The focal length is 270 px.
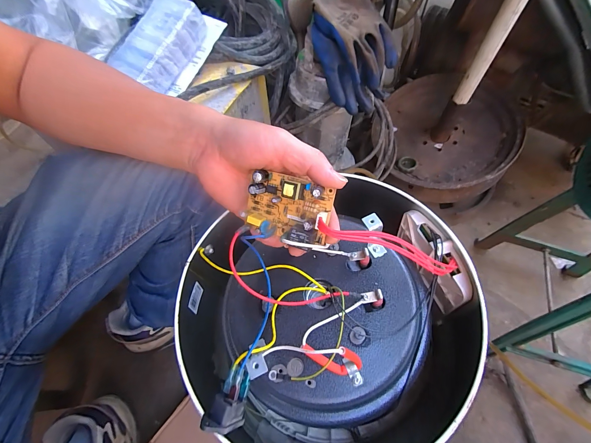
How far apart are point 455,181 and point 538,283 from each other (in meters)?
0.30

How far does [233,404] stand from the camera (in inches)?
8.09

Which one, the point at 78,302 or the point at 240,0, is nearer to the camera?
the point at 78,302

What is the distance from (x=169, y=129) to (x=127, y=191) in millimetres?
99

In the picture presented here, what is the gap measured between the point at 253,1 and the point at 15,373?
28.27 inches

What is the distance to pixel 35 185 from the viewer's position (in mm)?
325

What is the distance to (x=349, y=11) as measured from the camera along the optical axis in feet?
1.37

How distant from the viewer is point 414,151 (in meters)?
0.69

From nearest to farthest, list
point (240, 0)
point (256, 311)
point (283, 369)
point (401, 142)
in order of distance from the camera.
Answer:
point (283, 369), point (256, 311), point (240, 0), point (401, 142)

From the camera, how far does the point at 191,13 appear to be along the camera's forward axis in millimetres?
425

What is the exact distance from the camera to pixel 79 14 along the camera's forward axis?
0.42m

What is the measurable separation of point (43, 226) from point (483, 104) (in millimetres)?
870

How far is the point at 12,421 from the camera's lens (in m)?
0.31

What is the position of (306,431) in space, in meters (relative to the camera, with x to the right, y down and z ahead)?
(0.013, 0.250, 0.323)

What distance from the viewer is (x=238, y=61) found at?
1.627ft

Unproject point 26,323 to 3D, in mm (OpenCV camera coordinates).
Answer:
(-321, 122, 325)

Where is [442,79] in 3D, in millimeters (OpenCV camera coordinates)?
(368, -356, 683)

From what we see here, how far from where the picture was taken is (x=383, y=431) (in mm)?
313

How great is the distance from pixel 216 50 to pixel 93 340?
2.124ft

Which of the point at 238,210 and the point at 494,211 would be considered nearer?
the point at 238,210

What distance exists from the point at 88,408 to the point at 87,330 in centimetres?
21.1

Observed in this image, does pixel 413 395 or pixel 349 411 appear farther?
pixel 413 395

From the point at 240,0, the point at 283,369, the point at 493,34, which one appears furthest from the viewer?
the point at 240,0
